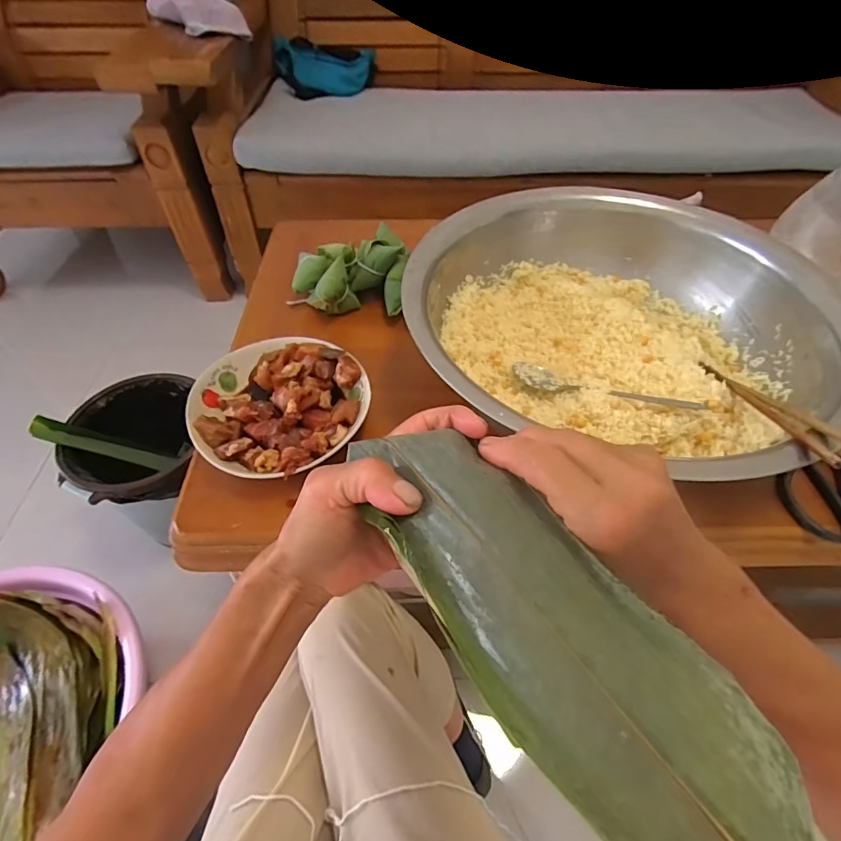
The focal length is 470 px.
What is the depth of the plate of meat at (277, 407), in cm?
48.2
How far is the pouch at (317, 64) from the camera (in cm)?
127.8
